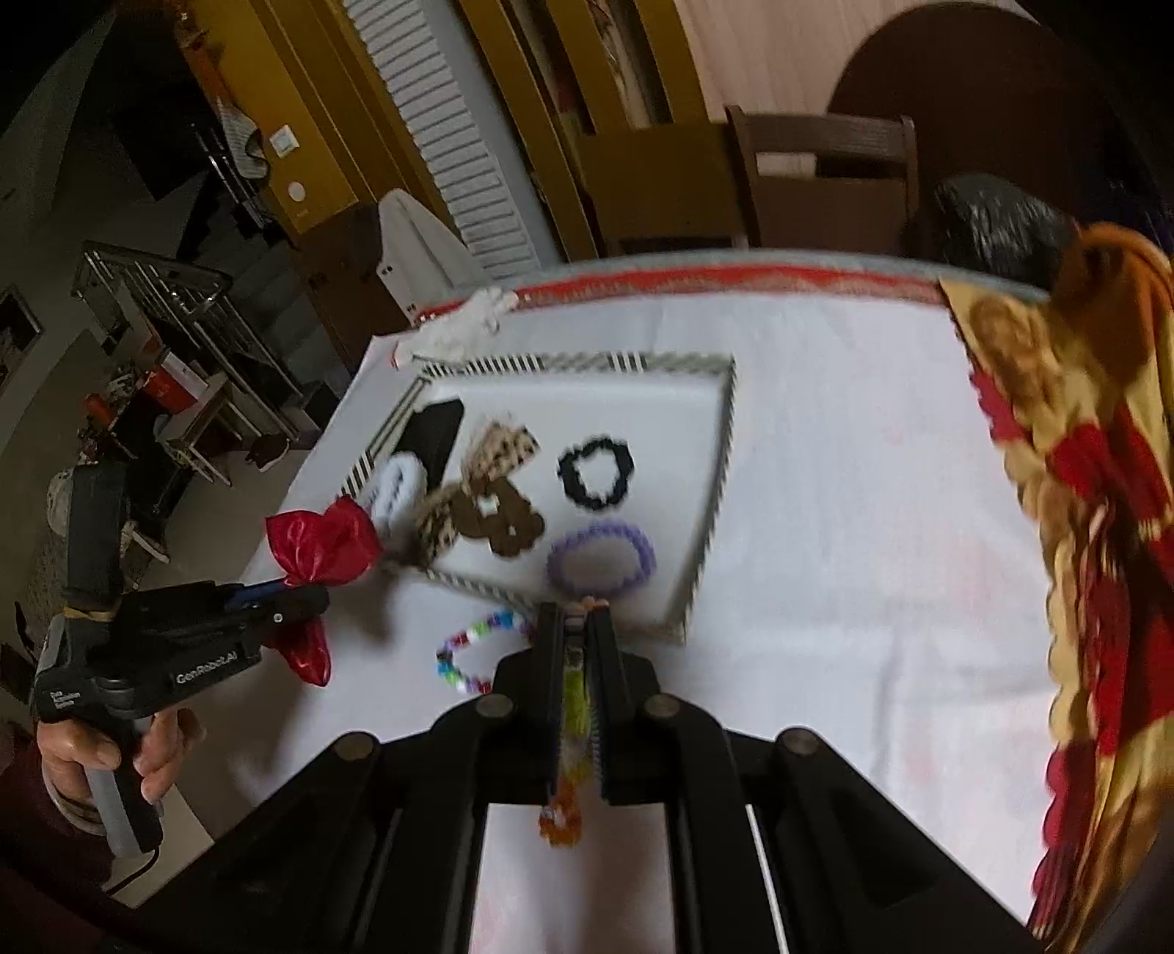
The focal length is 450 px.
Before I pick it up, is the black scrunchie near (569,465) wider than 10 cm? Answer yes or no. No.
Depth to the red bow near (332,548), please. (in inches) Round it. 9 in.
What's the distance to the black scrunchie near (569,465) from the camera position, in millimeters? 353 mm, roughly.
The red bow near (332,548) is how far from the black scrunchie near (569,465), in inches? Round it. Straight line: 8 in.
